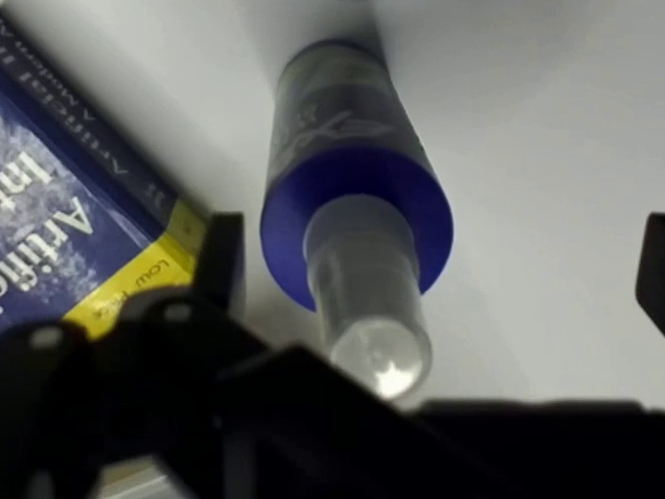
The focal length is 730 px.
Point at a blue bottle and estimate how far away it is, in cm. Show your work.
Position in the image: (357, 215)
Edge pixels: (263, 207), (452, 232)
Span in pixels = sqrt((452 - 263)^2 + (232 - 207)^2) = 191 px
Real span: about 4.3 cm
Distance = focal length * real span / span in pixels = 730 * 4.3 / 191 = 16.4 cm
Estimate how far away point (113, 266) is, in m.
0.287
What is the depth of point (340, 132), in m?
0.178
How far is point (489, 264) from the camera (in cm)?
34.3
